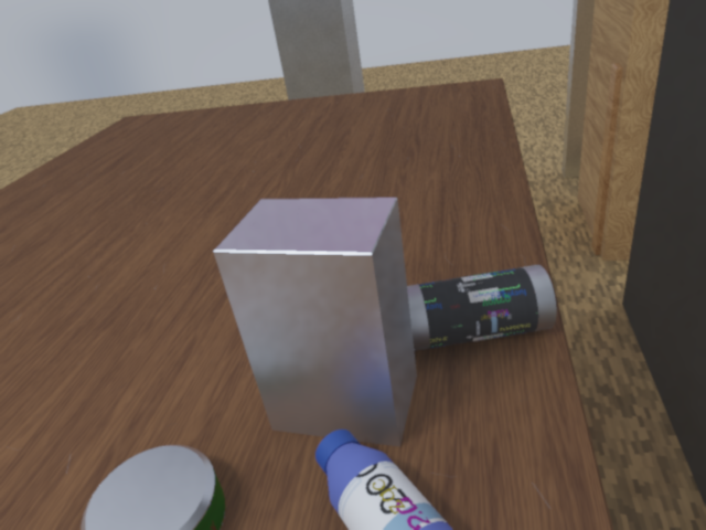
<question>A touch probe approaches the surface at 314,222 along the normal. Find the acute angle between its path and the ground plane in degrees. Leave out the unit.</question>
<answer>90</answer>
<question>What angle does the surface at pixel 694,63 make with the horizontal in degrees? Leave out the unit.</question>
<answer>90</answer>
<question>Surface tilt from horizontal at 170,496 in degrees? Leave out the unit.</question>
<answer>0</answer>
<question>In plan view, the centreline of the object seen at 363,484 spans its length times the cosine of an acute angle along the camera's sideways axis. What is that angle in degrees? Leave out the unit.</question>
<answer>57</answer>
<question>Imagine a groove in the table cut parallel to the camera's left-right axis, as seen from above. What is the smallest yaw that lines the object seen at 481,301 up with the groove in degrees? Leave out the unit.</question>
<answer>4</answer>
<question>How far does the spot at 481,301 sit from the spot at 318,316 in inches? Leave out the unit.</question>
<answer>6</answer>
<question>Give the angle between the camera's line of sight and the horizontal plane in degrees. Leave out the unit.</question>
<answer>31</answer>
